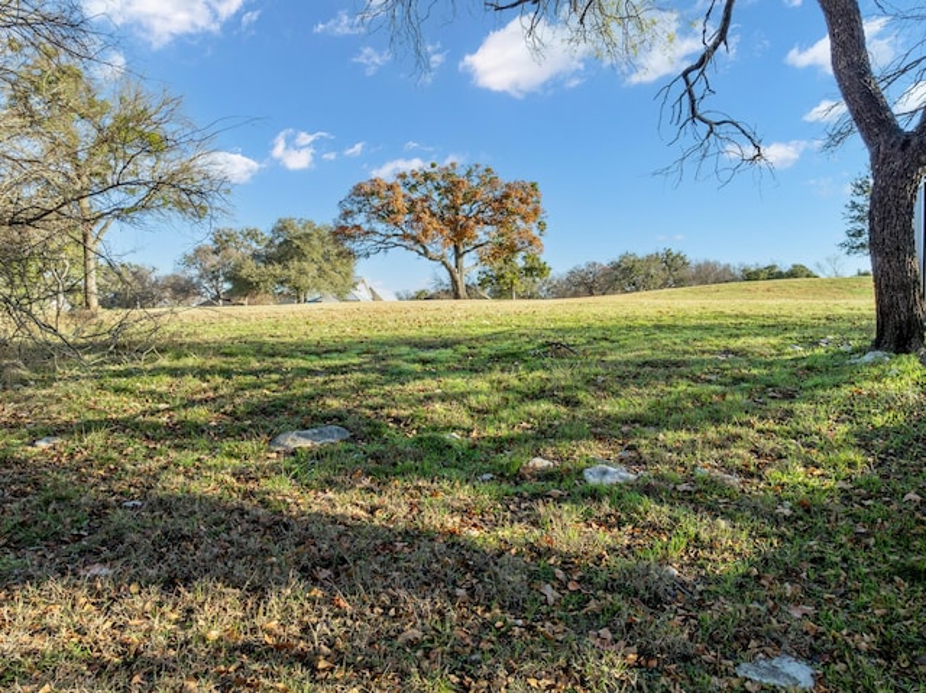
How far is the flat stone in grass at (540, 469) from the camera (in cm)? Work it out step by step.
Edge pixels: (518, 473), (557, 463)
Real span ≈ 30.2 cm
Apparent span = √((557 - 518)² + (473 - 463)²) = 40 px
Focal length ≈ 530 px
Depth = focal length · real span / apparent span = 530 · 30.2 / 40 = 400.1 cm
